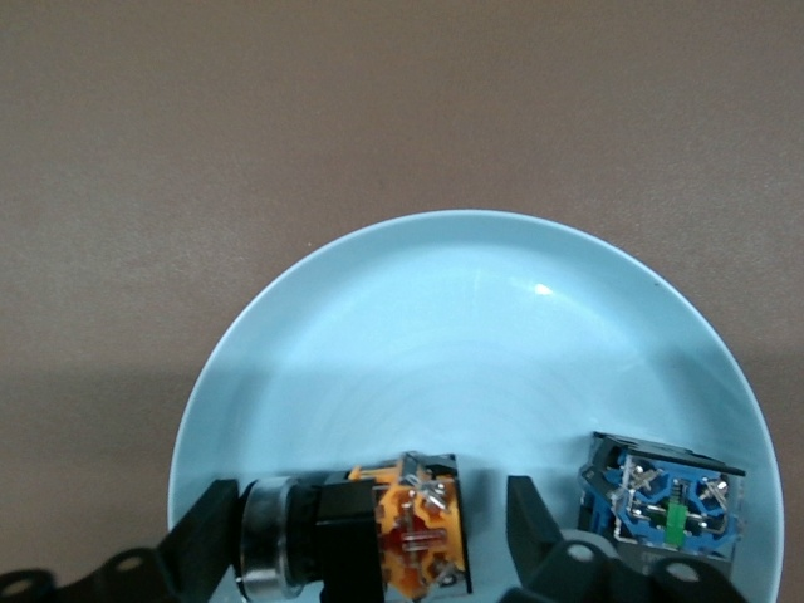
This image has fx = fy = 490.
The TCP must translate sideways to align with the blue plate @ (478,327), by 34 millimeters to the right.
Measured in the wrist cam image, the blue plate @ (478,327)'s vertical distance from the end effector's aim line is 55 millimeters up.
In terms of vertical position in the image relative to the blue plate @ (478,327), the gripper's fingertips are further down.
